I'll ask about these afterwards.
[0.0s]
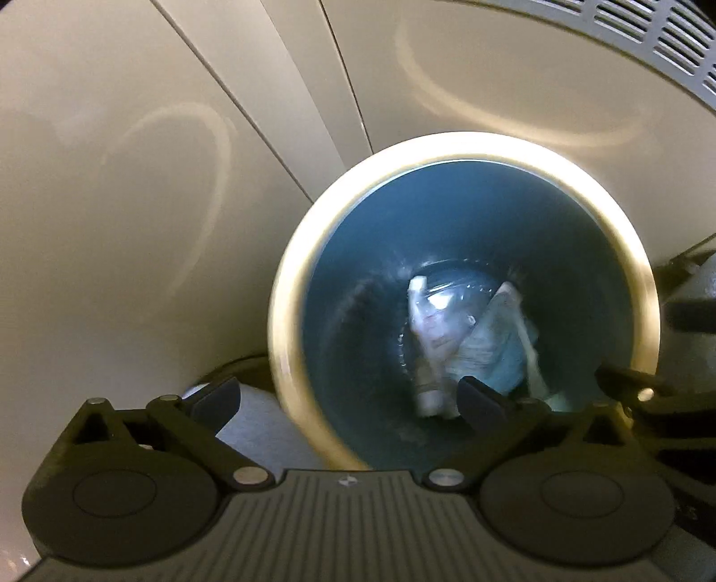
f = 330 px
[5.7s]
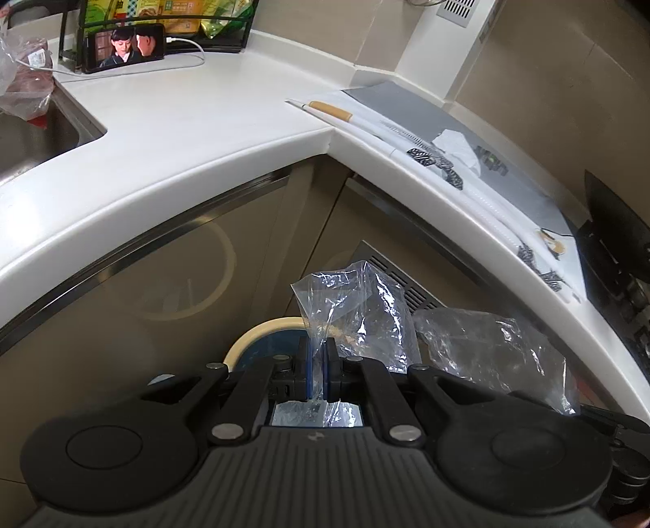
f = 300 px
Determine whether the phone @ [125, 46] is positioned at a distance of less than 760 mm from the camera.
yes
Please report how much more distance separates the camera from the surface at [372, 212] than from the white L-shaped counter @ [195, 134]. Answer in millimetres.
159 mm
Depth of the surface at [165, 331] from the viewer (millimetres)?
356 mm
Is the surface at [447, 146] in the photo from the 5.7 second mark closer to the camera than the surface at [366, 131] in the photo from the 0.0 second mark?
no
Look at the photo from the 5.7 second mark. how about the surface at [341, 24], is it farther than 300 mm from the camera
yes
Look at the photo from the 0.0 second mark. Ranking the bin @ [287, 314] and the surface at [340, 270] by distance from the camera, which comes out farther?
the surface at [340, 270]
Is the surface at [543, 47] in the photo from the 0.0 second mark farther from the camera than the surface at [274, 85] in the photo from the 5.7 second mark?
no
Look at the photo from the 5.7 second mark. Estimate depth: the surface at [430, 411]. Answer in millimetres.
71 mm
